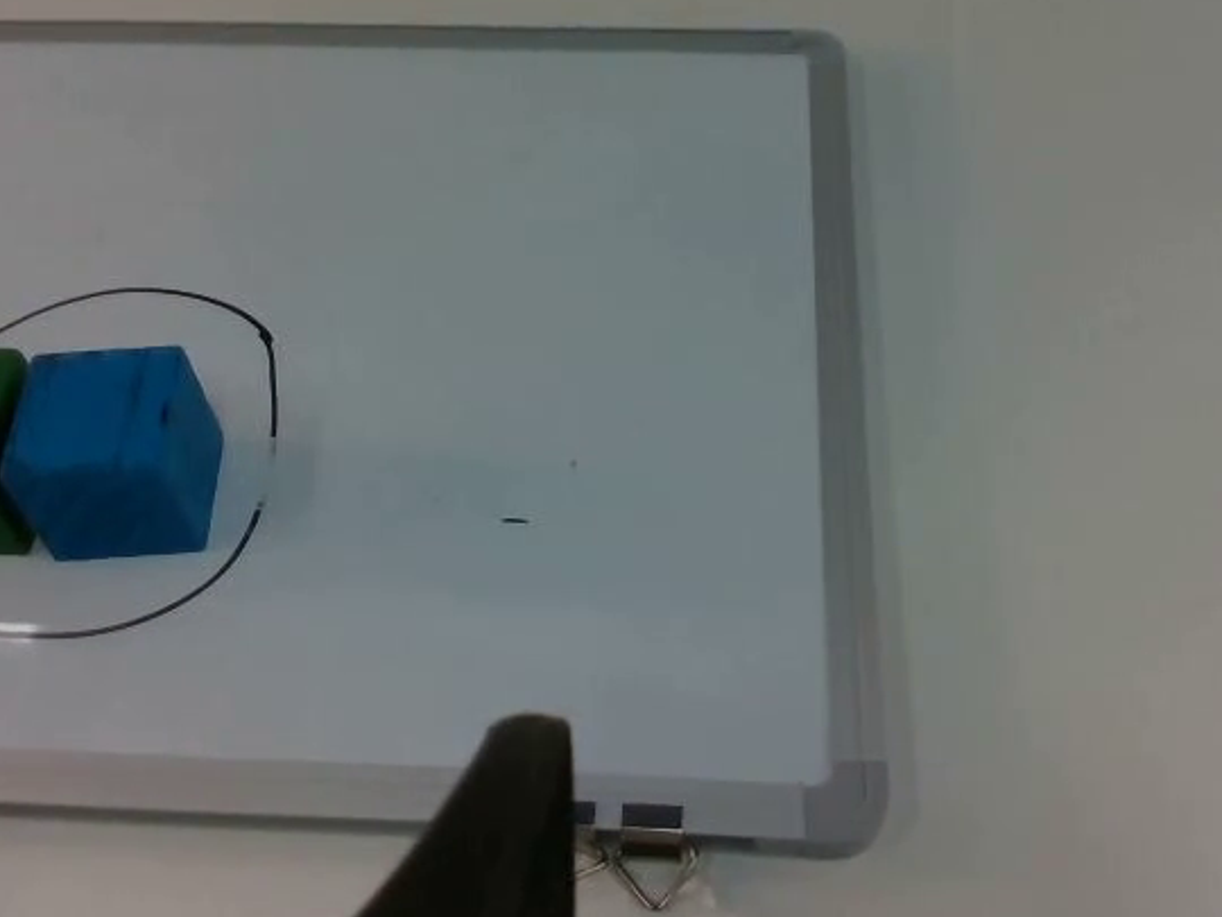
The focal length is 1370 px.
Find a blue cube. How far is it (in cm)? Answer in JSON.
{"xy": [114, 451], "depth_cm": 43.2}
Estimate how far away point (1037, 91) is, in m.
0.62
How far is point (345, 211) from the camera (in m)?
0.58
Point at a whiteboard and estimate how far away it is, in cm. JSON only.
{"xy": [521, 254], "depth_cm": 55.9}
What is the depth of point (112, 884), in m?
0.40
